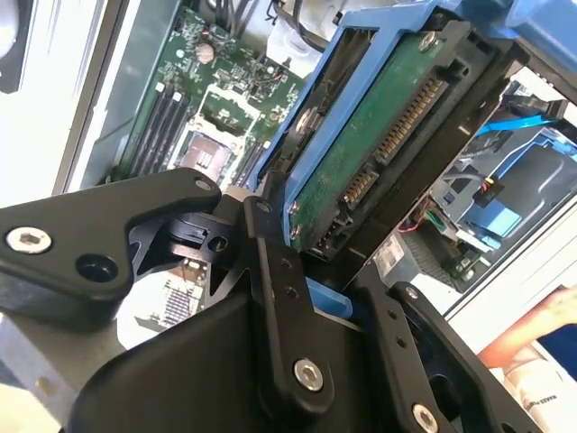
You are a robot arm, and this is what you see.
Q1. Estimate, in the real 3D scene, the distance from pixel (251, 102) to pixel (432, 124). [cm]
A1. about 36.9 centimeters

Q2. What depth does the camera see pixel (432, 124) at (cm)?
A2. about 8.9 centimeters

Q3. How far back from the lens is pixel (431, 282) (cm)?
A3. about 37.5 centimeters

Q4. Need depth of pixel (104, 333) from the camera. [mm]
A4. about 67 millimeters

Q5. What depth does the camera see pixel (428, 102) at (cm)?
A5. about 8.9 centimeters

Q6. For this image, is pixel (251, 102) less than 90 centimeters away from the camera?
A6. yes

